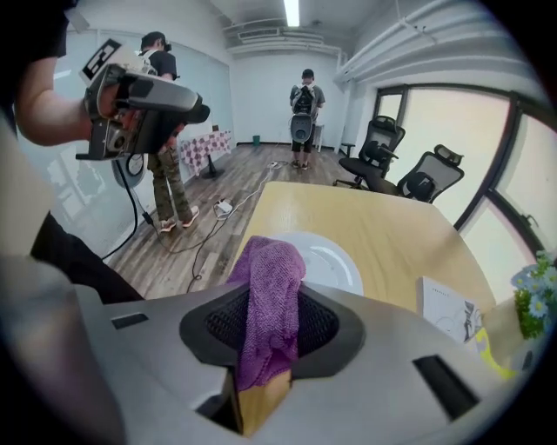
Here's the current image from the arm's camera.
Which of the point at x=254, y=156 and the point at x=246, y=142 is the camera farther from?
point at x=246, y=142

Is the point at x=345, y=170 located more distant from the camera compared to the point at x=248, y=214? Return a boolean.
True

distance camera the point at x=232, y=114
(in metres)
3.18

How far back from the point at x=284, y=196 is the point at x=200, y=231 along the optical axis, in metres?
0.92

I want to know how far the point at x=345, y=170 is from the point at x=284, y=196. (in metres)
2.67

